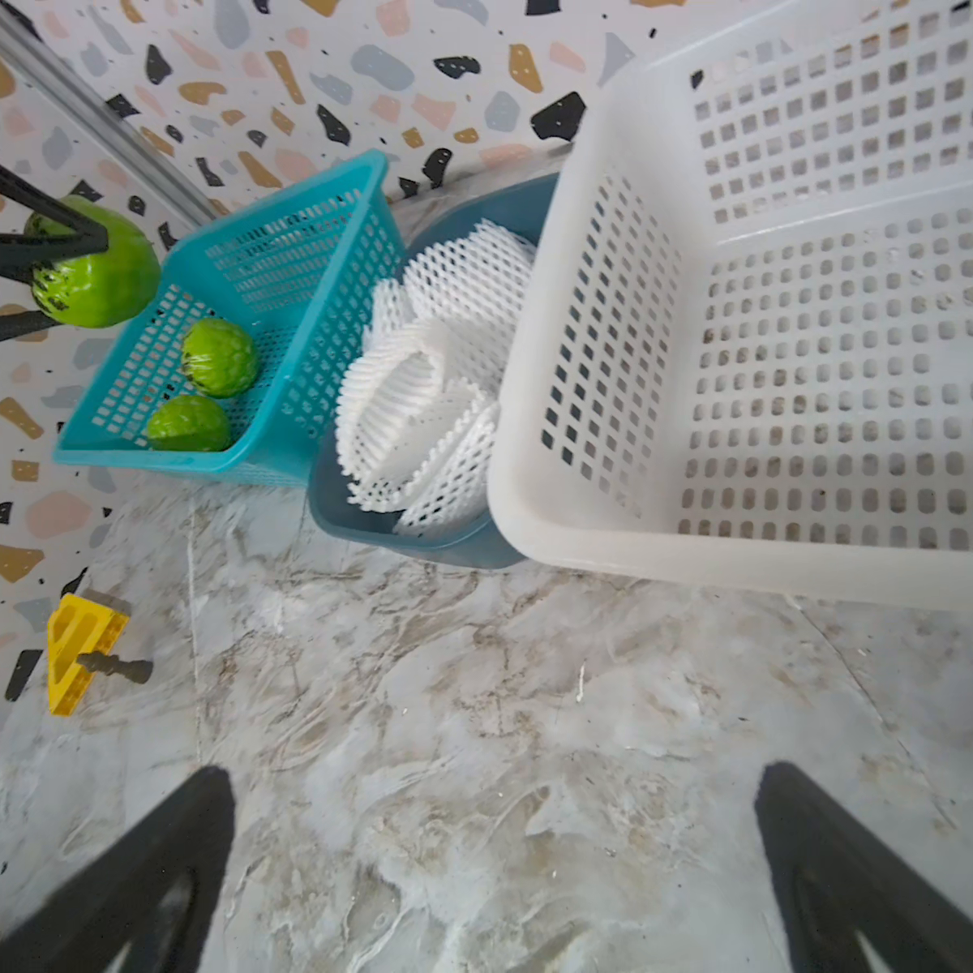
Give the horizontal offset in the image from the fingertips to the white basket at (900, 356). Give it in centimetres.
Right: 18.2 cm
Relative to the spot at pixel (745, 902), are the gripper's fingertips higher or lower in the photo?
Higher
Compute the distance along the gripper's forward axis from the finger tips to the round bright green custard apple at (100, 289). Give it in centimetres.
29.2 cm
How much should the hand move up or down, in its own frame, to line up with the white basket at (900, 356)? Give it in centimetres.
Up: 2.5 cm
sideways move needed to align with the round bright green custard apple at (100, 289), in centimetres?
Left: 25.3 cm
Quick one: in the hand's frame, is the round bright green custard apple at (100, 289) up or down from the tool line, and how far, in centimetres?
Up: 3.7 cm
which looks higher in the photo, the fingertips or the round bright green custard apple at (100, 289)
The round bright green custard apple at (100, 289)
